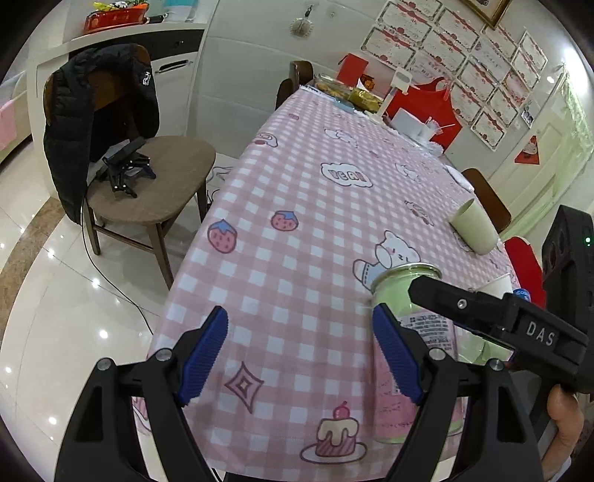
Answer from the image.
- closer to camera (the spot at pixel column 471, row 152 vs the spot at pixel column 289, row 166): spot at pixel column 289, row 166
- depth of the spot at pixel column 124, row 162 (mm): 471
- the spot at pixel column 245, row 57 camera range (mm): 911
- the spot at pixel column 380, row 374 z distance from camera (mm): 149
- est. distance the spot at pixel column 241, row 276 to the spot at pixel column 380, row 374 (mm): 134
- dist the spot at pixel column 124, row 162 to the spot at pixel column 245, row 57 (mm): 940
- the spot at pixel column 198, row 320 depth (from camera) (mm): 141
